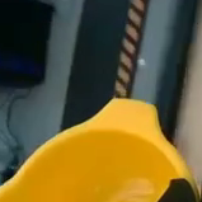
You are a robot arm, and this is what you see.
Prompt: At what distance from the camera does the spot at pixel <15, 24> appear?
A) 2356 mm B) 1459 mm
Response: A) 2356 mm

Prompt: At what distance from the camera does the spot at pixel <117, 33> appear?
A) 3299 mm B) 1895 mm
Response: B) 1895 mm

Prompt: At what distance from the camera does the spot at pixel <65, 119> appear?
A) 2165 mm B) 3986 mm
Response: A) 2165 mm

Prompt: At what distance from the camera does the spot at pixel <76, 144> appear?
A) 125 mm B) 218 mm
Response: A) 125 mm

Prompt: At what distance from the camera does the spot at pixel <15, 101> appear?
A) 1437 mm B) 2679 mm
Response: B) 2679 mm

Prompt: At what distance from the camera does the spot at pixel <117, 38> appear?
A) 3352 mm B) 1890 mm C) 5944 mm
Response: B) 1890 mm

